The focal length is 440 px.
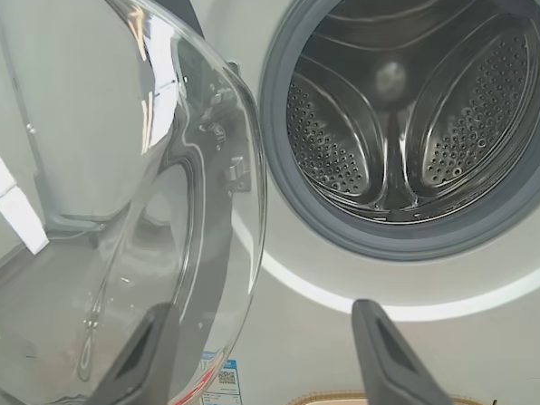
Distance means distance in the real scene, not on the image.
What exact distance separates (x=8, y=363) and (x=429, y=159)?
0.731m

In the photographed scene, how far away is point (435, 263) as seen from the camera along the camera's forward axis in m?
0.502

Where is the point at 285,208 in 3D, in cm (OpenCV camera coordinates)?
(1.9, 1.0, 50.9)

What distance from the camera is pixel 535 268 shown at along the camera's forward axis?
1.587 feet

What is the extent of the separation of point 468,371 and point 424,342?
0.073 metres

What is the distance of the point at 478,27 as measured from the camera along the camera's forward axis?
0.667m

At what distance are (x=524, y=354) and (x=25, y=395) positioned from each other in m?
0.529

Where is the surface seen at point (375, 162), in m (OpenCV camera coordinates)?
(0.195, -0.068, 0.834)

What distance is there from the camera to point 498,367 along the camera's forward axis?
0.517 metres

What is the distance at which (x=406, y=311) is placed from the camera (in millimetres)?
518

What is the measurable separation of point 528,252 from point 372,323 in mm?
472

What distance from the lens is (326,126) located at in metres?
0.836

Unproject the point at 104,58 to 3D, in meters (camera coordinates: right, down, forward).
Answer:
(-0.086, -0.074, 0.238)

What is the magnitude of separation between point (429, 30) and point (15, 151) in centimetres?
65.5

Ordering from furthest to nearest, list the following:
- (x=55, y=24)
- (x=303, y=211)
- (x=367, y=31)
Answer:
(x=367, y=31)
(x=303, y=211)
(x=55, y=24)

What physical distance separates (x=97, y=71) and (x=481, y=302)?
1.516 feet

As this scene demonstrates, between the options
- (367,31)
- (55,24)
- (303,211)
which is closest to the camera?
(55,24)

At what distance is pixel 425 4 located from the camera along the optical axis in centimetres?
67.5

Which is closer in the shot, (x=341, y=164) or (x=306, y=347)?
(x=306, y=347)

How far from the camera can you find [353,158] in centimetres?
83.9

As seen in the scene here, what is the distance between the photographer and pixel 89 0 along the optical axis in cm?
23.0

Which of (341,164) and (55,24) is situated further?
(341,164)
